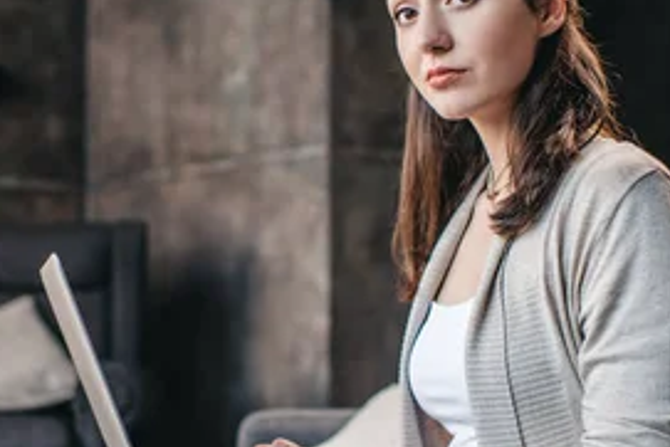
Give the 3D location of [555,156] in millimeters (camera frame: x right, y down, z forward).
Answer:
(233, -71, 1432)

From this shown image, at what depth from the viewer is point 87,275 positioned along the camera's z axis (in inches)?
170

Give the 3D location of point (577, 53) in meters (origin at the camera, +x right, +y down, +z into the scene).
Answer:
(0.27, -0.19, 1.53)

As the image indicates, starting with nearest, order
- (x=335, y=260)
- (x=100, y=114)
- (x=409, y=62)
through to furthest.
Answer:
(x=409, y=62) → (x=335, y=260) → (x=100, y=114)

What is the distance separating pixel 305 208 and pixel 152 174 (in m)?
0.90

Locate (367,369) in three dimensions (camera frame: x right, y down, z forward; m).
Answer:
(0.10, 0.48, 4.32)

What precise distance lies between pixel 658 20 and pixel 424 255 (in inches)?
161

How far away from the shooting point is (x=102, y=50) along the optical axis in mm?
5295

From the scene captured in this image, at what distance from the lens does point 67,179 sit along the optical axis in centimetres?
527

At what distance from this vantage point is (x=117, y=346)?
13.9 feet

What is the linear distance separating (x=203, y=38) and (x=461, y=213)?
3.31m

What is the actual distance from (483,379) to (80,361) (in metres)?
0.43

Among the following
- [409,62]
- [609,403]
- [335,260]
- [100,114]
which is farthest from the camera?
[100,114]

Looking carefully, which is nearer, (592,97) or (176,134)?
(592,97)

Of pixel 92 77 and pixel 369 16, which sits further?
pixel 92 77

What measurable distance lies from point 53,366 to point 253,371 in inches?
30.2

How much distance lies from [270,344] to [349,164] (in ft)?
2.22

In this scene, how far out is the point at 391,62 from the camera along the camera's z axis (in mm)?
4522

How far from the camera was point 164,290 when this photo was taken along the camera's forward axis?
493 cm

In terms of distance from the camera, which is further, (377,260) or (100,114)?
(100,114)

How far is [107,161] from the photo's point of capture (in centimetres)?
525

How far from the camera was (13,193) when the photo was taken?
5109 mm

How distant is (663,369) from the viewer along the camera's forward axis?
1.27 meters
